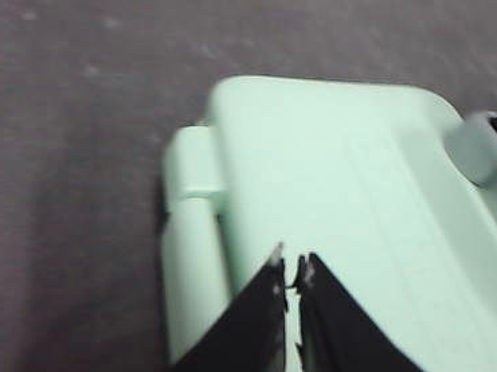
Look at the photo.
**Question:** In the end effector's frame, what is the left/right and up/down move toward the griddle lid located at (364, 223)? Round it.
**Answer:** Right by 3 cm; down by 8 cm.

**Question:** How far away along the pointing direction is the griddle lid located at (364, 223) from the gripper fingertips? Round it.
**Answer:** 16 cm.

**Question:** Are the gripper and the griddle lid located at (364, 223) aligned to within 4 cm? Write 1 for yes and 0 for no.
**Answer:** 0

